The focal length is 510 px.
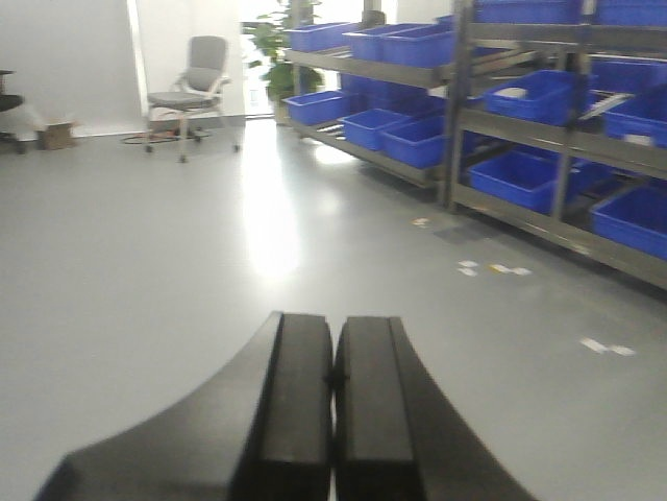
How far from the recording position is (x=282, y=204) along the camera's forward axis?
9.714 ft

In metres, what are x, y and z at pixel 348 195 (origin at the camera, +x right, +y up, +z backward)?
(0.160, 0.195, -3.109)

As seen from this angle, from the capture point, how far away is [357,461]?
0.073 meters

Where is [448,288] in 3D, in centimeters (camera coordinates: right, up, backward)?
(50.8, -24.3, -207.9)

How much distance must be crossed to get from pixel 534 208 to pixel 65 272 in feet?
6.749

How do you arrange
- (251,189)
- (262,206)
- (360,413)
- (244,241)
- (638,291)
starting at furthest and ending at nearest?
(251,189) → (262,206) → (244,241) → (638,291) → (360,413)

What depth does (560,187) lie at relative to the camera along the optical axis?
2230 mm

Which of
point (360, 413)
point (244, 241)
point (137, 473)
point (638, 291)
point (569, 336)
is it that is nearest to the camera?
point (137, 473)

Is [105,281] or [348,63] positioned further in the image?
[348,63]

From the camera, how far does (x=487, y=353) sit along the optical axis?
1697 mm

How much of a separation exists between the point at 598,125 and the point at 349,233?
46.12 inches

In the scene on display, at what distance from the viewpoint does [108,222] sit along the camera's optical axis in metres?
2.680

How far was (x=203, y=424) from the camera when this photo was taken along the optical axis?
0.076 metres

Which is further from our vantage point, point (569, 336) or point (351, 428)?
point (569, 336)

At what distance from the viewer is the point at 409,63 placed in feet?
9.177

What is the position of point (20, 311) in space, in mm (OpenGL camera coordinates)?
(-1084, -300, -1871)

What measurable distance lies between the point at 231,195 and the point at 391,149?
0.986 metres

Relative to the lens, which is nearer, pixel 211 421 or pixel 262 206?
pixel 211 421

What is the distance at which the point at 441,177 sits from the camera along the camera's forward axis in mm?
2869

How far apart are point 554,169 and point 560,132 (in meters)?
0.360

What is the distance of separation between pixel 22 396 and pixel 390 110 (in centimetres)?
289.7

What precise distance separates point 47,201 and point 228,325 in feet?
5.795

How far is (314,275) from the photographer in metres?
2.159
